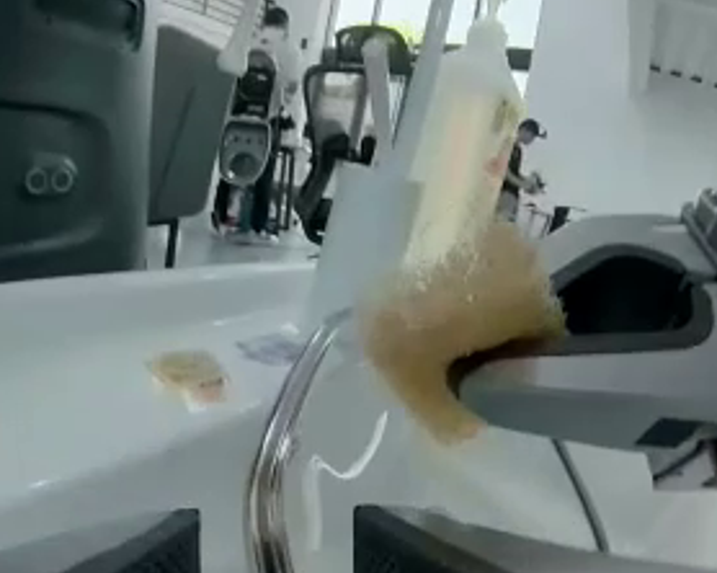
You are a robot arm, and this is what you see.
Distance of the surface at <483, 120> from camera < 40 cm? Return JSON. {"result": true}
